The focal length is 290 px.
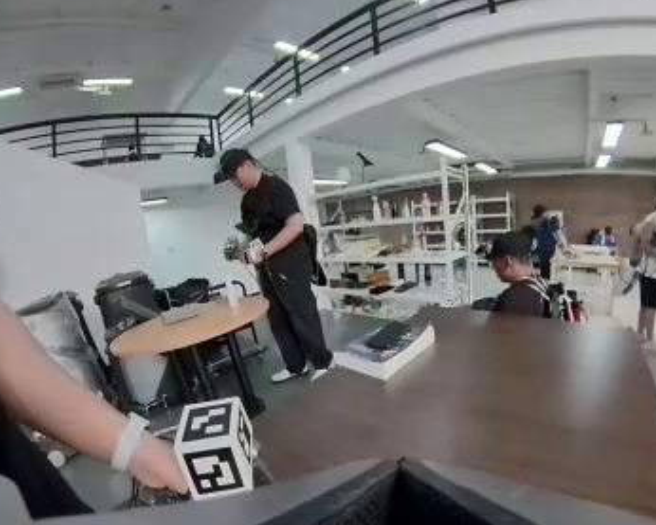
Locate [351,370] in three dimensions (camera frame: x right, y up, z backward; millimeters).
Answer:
(56, -285, -721)

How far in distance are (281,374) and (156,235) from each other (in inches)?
208.56

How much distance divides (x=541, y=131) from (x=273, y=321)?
516.4 centimetres

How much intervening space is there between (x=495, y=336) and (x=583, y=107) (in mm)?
4123

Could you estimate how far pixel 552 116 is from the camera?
128.82 inches

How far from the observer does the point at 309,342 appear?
7.021ft

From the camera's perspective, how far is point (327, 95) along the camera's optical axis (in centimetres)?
322.1

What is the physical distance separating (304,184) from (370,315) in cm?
196.9

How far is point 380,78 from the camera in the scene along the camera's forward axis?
277.5cm

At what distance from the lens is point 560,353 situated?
1.902ft

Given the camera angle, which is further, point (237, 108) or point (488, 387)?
point (237, 108)

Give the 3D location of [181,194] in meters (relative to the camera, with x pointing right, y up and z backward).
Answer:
(-3.279, 1.571, -6.432)

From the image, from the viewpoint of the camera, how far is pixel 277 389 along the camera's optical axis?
7.181ft

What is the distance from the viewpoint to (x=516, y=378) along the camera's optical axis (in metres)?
0.524

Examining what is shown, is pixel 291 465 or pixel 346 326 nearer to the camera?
pixel 291 465

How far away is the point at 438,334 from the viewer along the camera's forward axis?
0.857 metres

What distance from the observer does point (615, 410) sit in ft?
1.068

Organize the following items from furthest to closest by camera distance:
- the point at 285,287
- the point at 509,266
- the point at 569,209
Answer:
1. the point at 569,209
2. the point at 285,287
3. the point at 509,266

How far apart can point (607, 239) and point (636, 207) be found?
0.971 meters

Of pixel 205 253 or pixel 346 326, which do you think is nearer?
pixel 346 326

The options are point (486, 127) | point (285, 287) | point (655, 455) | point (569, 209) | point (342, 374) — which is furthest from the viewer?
point (569, 209)

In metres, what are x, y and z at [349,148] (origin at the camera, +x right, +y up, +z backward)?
(0.347, 2.112, -5.318)

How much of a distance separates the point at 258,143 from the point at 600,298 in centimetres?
603.1
